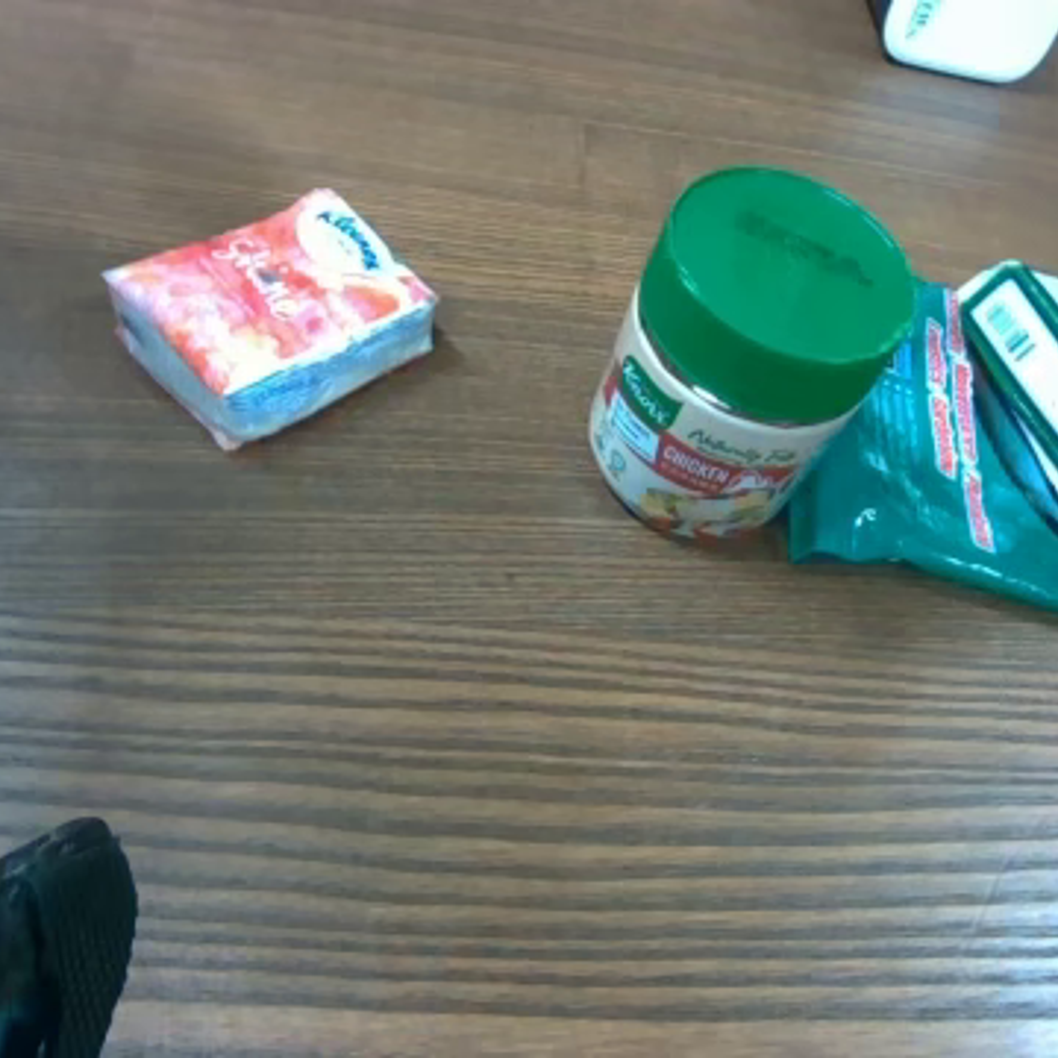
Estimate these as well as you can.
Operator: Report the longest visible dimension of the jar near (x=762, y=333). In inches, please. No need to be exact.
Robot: approximately 4 inches
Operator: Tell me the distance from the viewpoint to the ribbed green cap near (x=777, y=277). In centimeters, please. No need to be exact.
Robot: approximately 23 centimeters
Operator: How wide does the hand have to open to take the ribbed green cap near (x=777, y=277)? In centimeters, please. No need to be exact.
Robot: approximately 6 centimeters
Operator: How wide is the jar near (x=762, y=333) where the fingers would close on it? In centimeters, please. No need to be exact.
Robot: approximately 6 centimeters
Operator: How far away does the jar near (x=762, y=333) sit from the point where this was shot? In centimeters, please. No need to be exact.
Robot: approximately 22 centimeters
